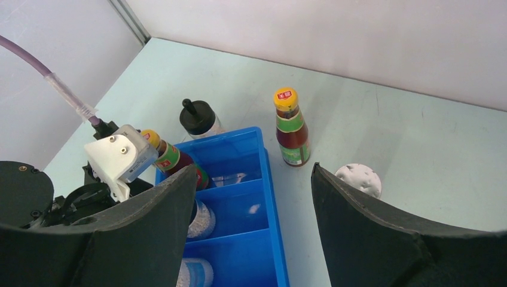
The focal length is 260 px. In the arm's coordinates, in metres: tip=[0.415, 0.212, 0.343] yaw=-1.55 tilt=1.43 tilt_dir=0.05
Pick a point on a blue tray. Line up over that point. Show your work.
Blue tray: at (241, 249)
Where the gripper would land: (300, 250)
Error right in the picture ≈ -0.099 m
Error up in the picture ≈ 0.005 m
Picture right, in the arm's axes = (cos(yaw), sin(yaw)) = (cos(-1.55), sin(-1.55)) = (0.021, -1.000)
Picture up, in the arm's axes = (-sin(yaw), cos(yaw)) = (1.000, 0.021)
Move = error right × picture right + error up × picture up = -0.099 × (0.021, -1.000) + 0.005 × (1.000, 0.021) = (0.003, 0.099) m
New position = tip + move = (0.415, 0.212) + (0.003, 0.099) = (0.418, 0.311) m
Length of the move = √(0.003² + 0.099²) = 0.099 m
Lined up before the move (within 0.02 m)? 0.099 ≥ 0.02, so no
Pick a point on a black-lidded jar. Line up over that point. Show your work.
Black-lidded jar: at (199, 121)
Where the gripper would land: (300, 250)
Error right in the picture ≈ -0.150 m
Error up in the picture ≈ 0.206 m
Picture right, in the arm's axes = (cos(yaw), sin(yaw)) = (cos(-1.55), sin(-1.55)) = (0.021, -1.000)
Picture up, in the arm's axes = (-sin(yaw), cos(yaw)) = (1.000, 0.021)
Move = error right × picture right + error up × picture up = -0.150 × (0.021, -1.000) + 0.206 × (1.000, 0.021) = (0.203, 0.154) m
New position = tip + move = (0.415, 0.212) + (0.203, 0.154) = (0.618, 0.366) m
Length of the move = √(0.203² + 0.154²) = 0.255 m
Lined up before the move (within 0.02 m)? 0.255 ≥ 0.02, so no
